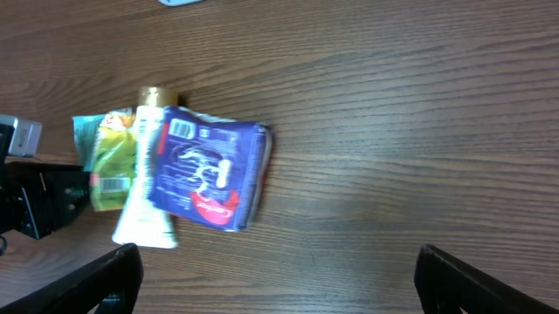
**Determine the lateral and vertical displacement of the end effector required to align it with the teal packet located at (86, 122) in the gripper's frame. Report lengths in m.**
Left: 0.287 metres, then down: 0.058 metres.

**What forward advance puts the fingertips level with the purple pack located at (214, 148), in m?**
Approx. 0.217 metres.

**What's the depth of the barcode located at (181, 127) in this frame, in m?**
Approx. 0.329 metres.

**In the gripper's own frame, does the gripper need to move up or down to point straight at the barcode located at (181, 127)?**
Down.

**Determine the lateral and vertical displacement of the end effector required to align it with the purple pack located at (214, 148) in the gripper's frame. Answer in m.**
Left: 0.071 metres, then down: 0.052 metres.

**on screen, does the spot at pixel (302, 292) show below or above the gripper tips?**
Below.

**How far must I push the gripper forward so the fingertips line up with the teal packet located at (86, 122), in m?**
Approx. 0.328 metres.

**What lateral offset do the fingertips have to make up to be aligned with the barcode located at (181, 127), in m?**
Left: 0.113 metres.

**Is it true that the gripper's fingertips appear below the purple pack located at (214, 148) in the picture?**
Yes.

